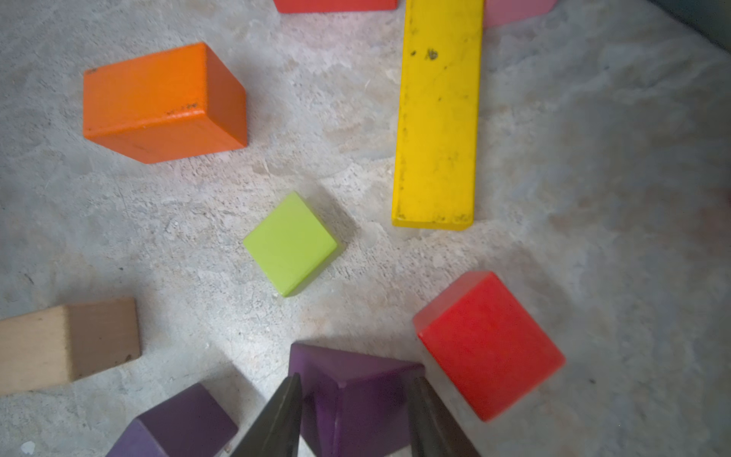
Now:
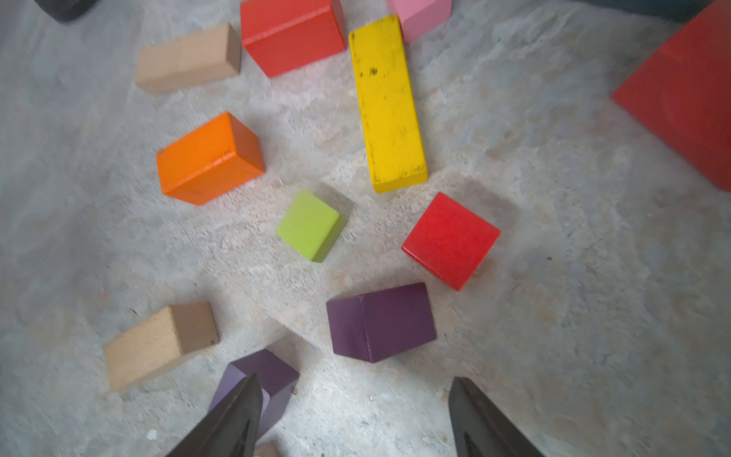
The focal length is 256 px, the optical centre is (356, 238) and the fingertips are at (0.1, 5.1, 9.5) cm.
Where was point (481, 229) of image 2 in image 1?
[538, 350]
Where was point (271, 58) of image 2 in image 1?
out of view
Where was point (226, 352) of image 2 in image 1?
[147, 371]
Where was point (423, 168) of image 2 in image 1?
[468, 220]
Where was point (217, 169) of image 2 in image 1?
[173, 126]
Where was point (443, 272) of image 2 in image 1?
[471, 391]
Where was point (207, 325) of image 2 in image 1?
[126, 332]
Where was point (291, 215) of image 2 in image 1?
[269, 225]
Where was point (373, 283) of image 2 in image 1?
[360, 343]
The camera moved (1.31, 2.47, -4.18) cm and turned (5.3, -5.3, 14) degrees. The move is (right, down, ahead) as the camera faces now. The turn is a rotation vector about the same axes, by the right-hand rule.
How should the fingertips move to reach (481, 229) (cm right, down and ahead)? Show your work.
Match in image 1: (538, 350)
Lens distortion: small
Without the rotation = (538, 350) rotated by (-5.3, 5.3, -14) degrees = (613, 332)
Shift in x = 613 - 481 = 132 px
Pixels from centre = 613 - 356 = 257 px
Depth = (focal length × move right - pixels from centre × move ahead) / shift = (256 × 1.31 - 257 × (-4.18)) / 132 = (335.36 - (-1074.26)) / 132 = 1409.62 / 132 = 10.7 cm
Right of the camera = (x - centre x) × depth / focal length = (481 - 356) × 10.7 / 256 = 5.2 cm
Down from the camera = (y - centre y) × depth / focal length = (229 - 238) × 10.7 / 256 = -0.4 cm
Offset = (right, down, depth) - fingertips = (5.2, -0.4, 10.7) - (0.1, 5.1, 9.5) = (5.1, -5.5, 1.2) cm
Between the fingers? no
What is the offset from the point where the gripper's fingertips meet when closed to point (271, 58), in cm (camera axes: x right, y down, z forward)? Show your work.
Match in image 1: out of view, so can't triangulate
Depth by eye ≈ 17.0 cm
Right of the camera ≈ -5.6 cm
Down from the camera ≈ -11.1 cm
Offset = (right, down, depth) - fingertips = (-5.6, -11.1, 17.0) - (0.1, 5.1, 9.5) = (-5.7, -16.2, 7.5) cm
Between the fingers? no
